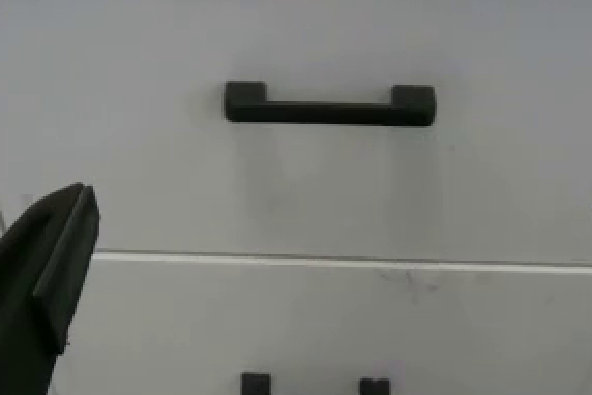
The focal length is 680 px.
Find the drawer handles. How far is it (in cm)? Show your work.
Position in the image: (332, 108)
Edges: (222, 101), (435, 106)
Span in the image = √((435 − 222)² + (106 − 101)²) = 213 px
Actual span ≈ 9.6 cm
Depth = focal length × actual span ÷ span in the image = 680 × 9.6 ÷ 213 = 30.6 cm
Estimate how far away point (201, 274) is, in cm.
39.5
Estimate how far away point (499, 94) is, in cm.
32.5
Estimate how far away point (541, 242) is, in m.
0.381
